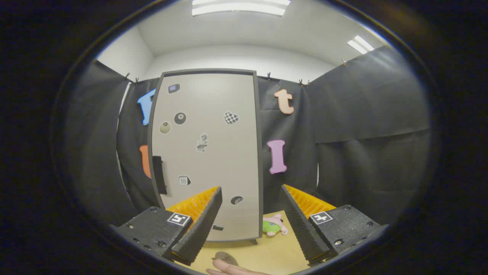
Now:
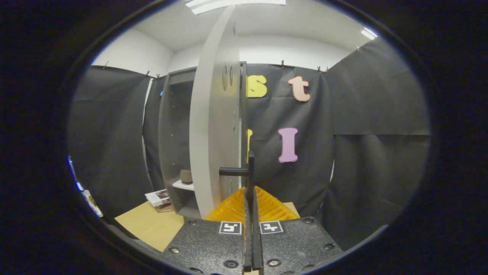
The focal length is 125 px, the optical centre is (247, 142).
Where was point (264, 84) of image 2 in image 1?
hidden
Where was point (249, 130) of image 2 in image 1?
hidden
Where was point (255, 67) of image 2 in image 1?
hidden
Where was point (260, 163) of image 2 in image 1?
hidden
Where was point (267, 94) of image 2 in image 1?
hidden
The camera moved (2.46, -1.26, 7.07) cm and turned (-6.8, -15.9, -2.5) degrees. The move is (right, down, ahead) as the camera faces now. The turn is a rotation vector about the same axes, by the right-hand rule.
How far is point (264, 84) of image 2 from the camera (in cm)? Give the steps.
In image 1: hidden, so can't triangulate
Estimated depth ≈ 96.6 cm
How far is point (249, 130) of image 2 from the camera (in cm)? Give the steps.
In image 1: hidden, so can't triangulate
Estimated depth ≈ 97.4 cm
